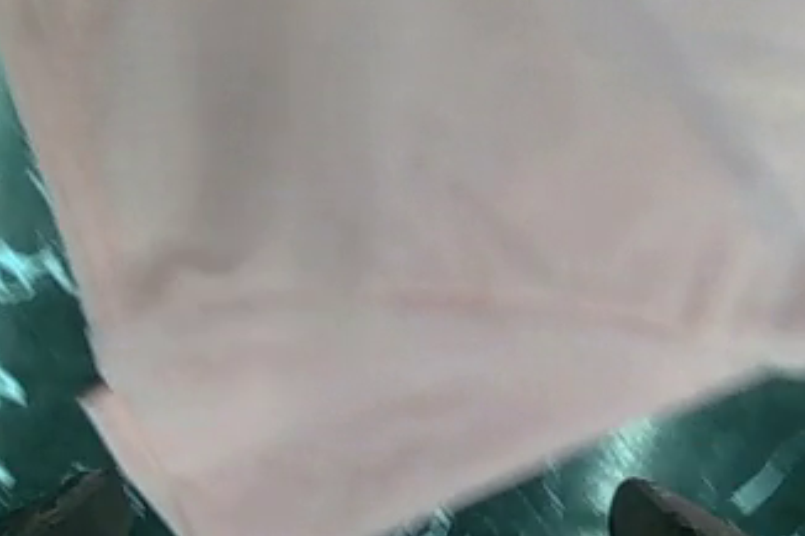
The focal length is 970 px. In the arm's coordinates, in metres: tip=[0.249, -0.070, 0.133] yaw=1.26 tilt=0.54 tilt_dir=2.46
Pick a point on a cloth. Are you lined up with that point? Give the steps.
Cloth: pixel (482, 119)
Where the gripper would land: (277, 289)
Offset right in the image ≈ 0.056 m
Offset up in the image ≈ 0.044 m
Image right, in the arm's axes = (cos(yaw), sin(yaw)) = (cos(1.26), sin(1.26)) = (0.306, 0.952)
Image up, in the arm's axes = (-sin(yaw), cos(yaw)) = (-0.952, 0.306)
Move = offset right × image right + offset up × image up = 0.056 × (0.306, 0.952) + 0.044 × (-0.952, 0.306) = (-0.025, 0.067) m
Goal = tip + move = (0.249, -0.070) + (-0.025, 0.067) = (0.224, -0.003) m
Length of the move = √((-0.025)² + 0.067²) = 0.072 m
Lined up (within 0.02 m)? 0.072 ≥ 0.02, so no
